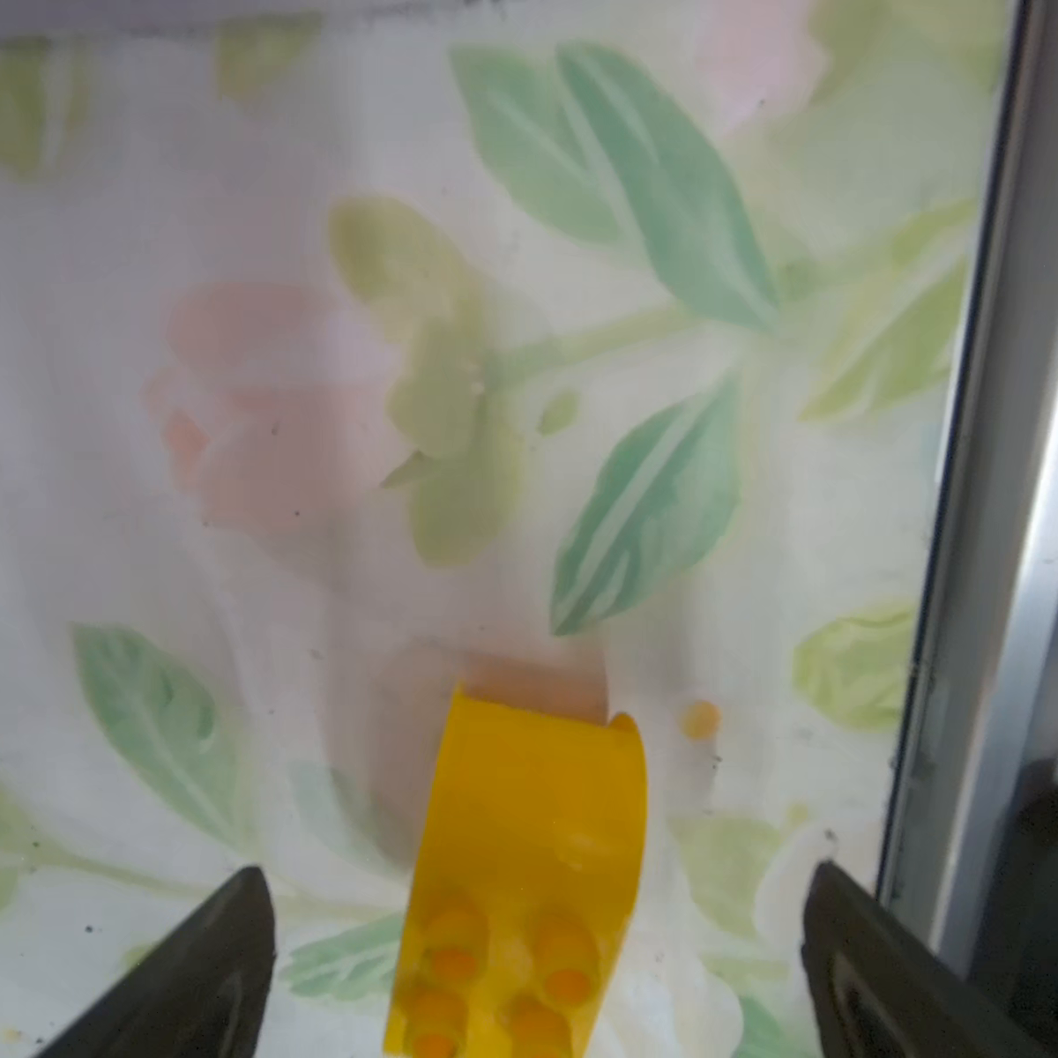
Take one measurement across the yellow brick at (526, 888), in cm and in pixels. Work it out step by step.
Actual span ≈ 3.6 cm
Endpoints: (416, 867), (634, 909)
Span in pixels = √((634 − 416)² + (909 − 867)²) = 222 px
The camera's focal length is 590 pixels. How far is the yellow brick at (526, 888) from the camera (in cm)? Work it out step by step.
Distance from the camera = focal length × actual span ÷ span in pixels = 590 × 3.6 ÷ 222 = 9.6 cm
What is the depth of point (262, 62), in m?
0.091
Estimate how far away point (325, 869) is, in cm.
14.3
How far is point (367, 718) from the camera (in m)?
0.128
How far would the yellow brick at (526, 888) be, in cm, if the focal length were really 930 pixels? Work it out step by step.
Distance from the camera = focal length × actual span ÷ span in pixels = 930 × 3.6 ÷ 222 = 15.1 cm
